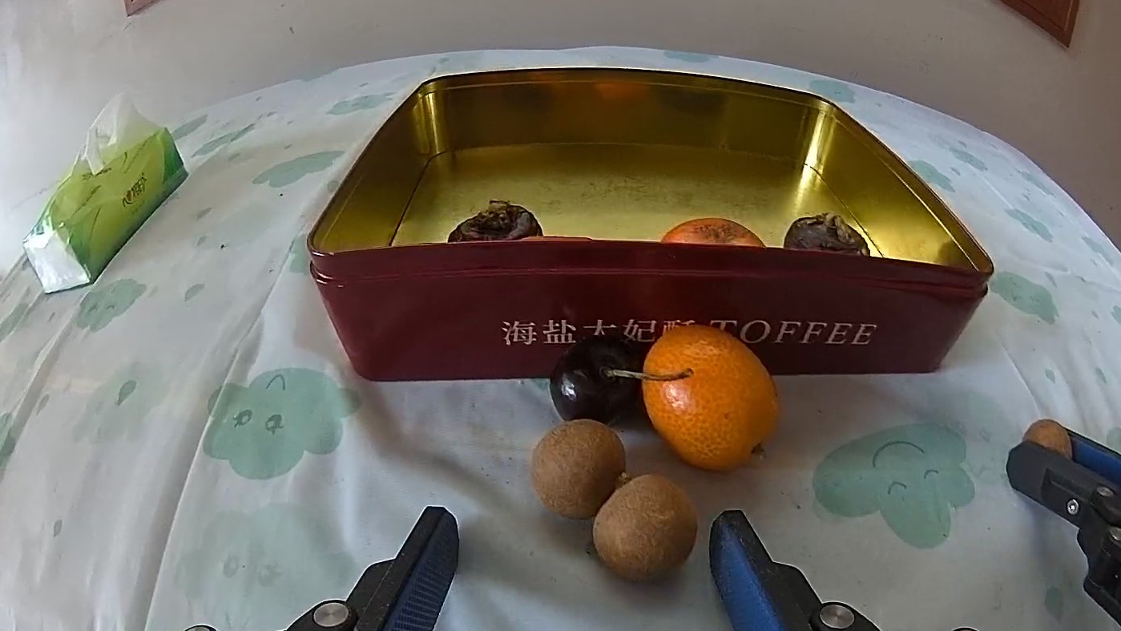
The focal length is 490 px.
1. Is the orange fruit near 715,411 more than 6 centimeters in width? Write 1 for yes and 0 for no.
0
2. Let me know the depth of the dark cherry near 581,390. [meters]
0.130 meters.
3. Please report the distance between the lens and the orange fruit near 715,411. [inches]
4.7 inches.
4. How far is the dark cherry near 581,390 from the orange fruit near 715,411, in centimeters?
3.5 centimeters.
